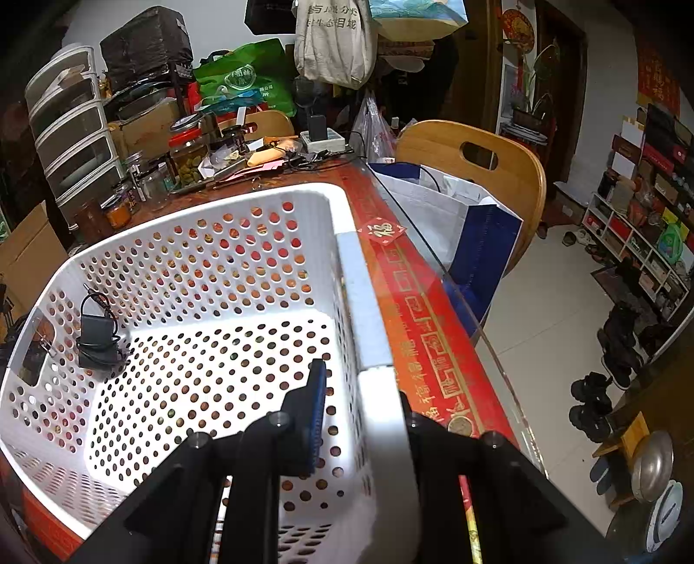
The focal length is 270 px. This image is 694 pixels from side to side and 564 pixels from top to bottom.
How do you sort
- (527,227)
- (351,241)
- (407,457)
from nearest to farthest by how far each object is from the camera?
(407,457), (351,241), (527,227)

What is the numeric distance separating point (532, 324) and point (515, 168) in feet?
3.36

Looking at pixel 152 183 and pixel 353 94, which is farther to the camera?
pixel 353 94

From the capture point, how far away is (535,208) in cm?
35.6

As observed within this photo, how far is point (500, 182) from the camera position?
41.8 centimetres

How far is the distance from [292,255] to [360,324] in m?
0.12

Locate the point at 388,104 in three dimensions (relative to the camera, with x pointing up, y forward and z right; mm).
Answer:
(638, 701, 144)

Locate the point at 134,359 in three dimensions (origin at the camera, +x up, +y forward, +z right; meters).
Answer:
(-0.061, 0.201, -0.210)

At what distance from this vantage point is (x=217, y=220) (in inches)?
6.76

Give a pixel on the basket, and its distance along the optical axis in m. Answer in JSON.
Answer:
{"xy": [369, 303], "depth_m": 0.094}

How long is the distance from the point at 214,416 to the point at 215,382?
0.096 feet

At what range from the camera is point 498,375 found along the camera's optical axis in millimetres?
202

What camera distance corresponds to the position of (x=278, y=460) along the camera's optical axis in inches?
2.62

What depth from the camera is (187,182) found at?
0.54 meters

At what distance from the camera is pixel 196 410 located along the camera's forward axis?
6.69 inches

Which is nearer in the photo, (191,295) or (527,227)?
(191,295)

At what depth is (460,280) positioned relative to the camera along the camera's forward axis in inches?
20.69

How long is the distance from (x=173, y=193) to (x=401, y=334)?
62.9cm
